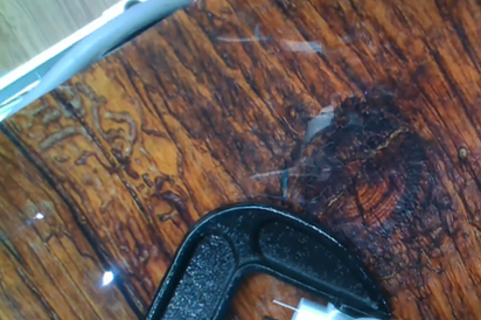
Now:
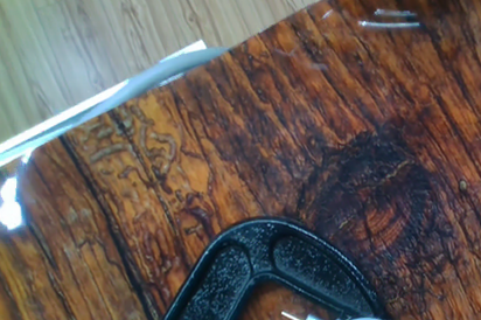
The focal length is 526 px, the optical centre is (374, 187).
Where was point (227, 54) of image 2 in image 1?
[181, 12]
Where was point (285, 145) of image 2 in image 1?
[261, 117]
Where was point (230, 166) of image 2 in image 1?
[200, 144]
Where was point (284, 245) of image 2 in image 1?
[269, 232]
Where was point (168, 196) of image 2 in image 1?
[135, 182]
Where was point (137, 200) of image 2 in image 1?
[101, 187]
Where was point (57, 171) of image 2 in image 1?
[4, 162]
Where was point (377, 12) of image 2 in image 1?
out of view
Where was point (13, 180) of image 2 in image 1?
out of view
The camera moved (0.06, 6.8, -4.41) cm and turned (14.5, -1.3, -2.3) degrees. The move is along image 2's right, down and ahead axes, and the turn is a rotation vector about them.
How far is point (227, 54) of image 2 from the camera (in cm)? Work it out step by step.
In image 1: (181, 12)
Lens distortion: small
Without the rotation = (181, 12) rotated by (-14.5, 1.3, 2.3) degrees = (208, 145)
Disparity in y = 145 − 54 = 91 px
Pixels from centre = 145 − 187 = -42 px
Depth = (focal length × move down − pixels from centre × move ahead) ÷ disparity = (526 × 6.8 − (-42) × (-4.41)) ÷ 91 = (3576.8 − 185.22) ÷ 91 = 3391.58 ÷ 91 = 37.3 cm
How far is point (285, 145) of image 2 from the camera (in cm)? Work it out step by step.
In image 1: (261, 117)
Lens distortion: small
Without the rotation = (261, 117) rotated by (-14.5, 1.3, 2.3) degrees = (274, 247)
Disparity in y = 247 − 145 = 102 px
Pixels from centre = 247 − 187 = 60 px
Depth = (focal length × move down − pixels from centre × move ahead) ÷ disparity = (526 × 6.8 − 60 × (-4.41)) ÷ 102 = (3576.8 − (-264.6)) ÷ 102 = 3841.4 ÷ 102 = 37.7 cm
